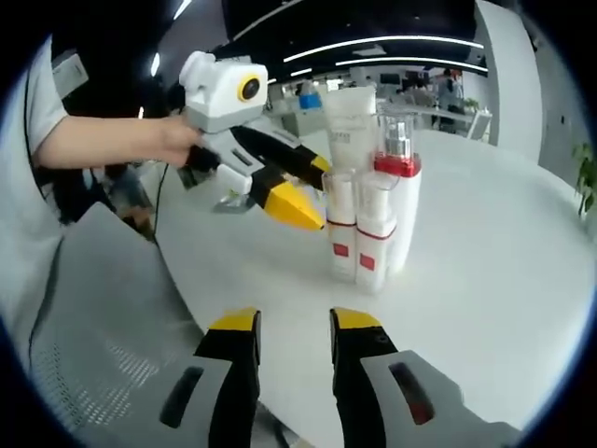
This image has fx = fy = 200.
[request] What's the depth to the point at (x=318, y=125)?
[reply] It's about 256.2 centimeters away.
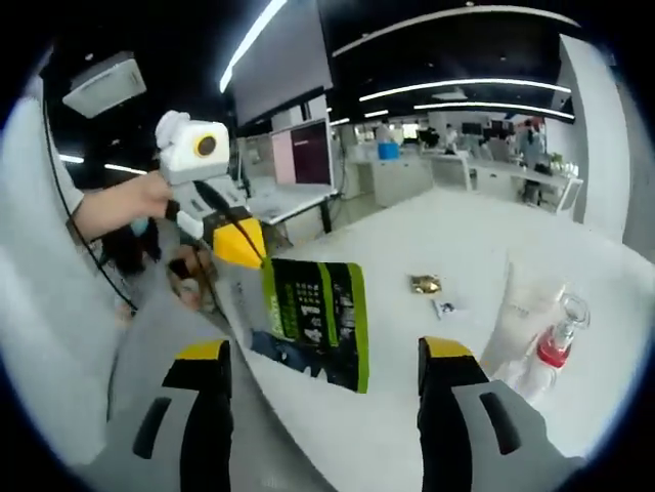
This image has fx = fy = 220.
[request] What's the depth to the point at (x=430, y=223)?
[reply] It's about 66.5 centimeters away.
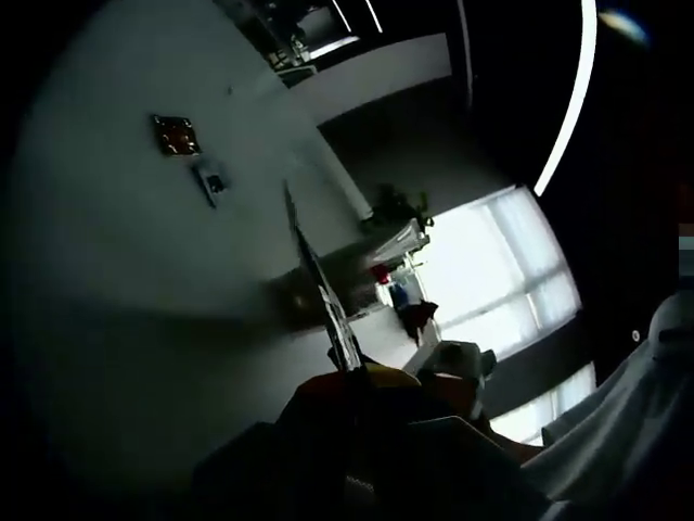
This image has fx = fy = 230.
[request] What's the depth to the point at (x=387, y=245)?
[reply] It's about 24.1 centimeters away.
